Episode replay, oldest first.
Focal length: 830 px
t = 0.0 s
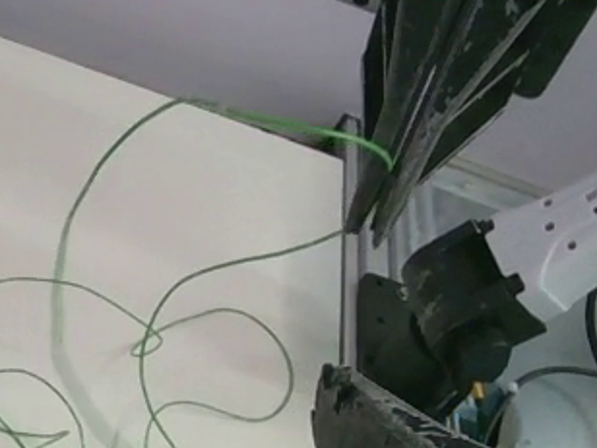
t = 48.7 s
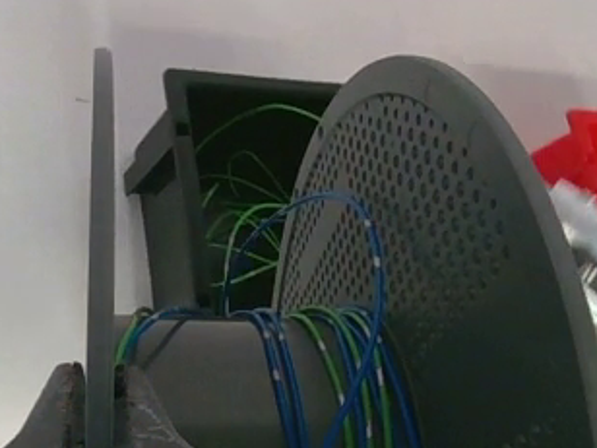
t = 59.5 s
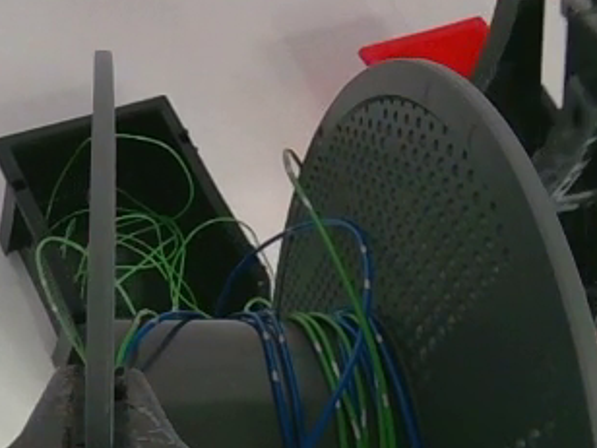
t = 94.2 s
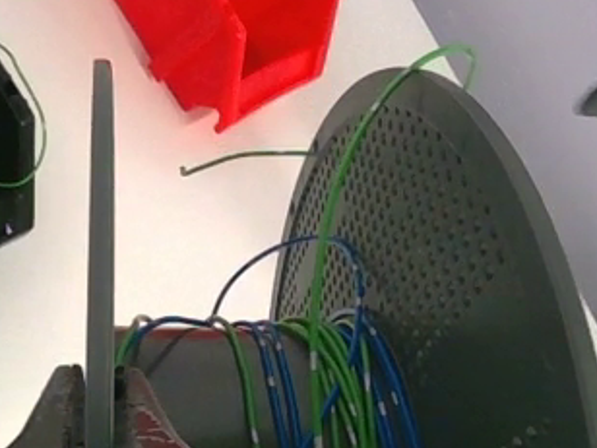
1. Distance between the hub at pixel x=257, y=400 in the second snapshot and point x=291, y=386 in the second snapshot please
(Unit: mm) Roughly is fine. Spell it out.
Eight millimetres.
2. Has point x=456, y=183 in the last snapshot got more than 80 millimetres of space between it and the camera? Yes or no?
Yes.
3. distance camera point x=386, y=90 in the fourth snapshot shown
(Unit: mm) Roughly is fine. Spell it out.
One hundred ninety-one millimetres.
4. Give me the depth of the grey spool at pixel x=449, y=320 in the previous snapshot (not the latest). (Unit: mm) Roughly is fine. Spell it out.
One hundred fifty-three millimetres.
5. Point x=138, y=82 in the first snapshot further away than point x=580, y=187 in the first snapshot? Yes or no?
Yes.
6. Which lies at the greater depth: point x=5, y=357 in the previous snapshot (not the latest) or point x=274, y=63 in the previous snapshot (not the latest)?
Point x=274, y=63 in the previous snapshot (not the latest).
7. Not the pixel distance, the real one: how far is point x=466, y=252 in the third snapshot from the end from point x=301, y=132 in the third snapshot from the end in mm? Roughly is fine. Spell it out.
Three hundred sixty-two millimetres.
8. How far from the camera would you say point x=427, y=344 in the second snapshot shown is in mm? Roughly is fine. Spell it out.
One hundred sixty-one millimetres.
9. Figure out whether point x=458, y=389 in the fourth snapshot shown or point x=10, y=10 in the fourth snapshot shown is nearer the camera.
Point x=458, y=389 in the fourth snapshot shown.
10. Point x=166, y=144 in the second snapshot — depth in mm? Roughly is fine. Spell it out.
Four hundred thirty-two millimetres.
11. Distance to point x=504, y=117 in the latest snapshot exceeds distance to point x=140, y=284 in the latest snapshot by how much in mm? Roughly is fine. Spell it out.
Three hundred ninety-six millimetres.
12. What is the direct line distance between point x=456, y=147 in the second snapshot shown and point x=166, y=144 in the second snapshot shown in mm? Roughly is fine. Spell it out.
Two hundred ninety-two millimetres.
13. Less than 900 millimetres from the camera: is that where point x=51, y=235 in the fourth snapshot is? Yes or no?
Yes.
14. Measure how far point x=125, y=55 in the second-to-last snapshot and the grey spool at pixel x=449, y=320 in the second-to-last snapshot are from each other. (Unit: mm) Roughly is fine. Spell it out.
Five hundred forty millimetres.
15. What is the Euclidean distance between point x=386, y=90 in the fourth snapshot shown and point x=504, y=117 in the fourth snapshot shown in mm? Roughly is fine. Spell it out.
Seven hundred eight millimetres.
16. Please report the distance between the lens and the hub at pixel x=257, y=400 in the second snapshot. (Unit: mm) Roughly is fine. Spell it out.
One hundred sixty-eight millimetres.
